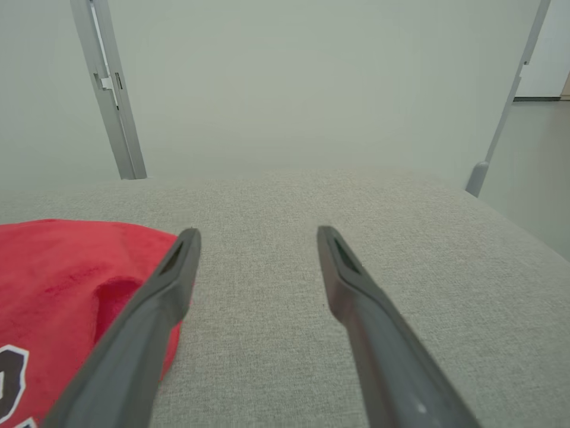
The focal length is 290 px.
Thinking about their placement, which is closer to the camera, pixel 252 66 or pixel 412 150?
pixel 252 66

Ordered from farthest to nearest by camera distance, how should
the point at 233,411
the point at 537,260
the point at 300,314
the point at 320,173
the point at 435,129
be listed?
1. the point at 435,129
2. the point at 320,173
3. the point at 537,260
4. the point at 300,314
5. the point at 233,411

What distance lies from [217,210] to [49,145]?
0.62 metres

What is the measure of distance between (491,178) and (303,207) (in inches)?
80.73

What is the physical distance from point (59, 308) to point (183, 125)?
24.01 inches

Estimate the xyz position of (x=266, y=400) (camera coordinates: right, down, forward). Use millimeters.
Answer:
(-12, 119, 185)

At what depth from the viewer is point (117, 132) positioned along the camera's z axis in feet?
2.23

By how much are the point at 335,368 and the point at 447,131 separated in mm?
817

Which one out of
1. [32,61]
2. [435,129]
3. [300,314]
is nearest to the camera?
[300,314]

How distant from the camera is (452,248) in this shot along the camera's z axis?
0.32m

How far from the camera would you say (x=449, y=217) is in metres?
0.38

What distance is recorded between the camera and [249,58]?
65.0cm

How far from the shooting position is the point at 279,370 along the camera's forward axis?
20.0cm

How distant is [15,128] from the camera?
24.52 inches

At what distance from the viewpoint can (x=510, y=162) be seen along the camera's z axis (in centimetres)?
225.0

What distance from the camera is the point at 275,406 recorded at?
182 millimetres

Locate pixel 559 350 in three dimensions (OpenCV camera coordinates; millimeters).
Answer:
(204, 101, 232)

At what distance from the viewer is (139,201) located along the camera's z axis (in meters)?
0.37

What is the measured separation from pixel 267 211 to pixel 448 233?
0.20 m

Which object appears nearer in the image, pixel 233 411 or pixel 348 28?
pixel 233 411

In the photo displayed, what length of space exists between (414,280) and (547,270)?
14.4 cm

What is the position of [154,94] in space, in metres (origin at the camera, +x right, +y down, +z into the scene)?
(-0.305, -0.282, 0.648)

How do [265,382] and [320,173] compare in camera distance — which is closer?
[265,382]
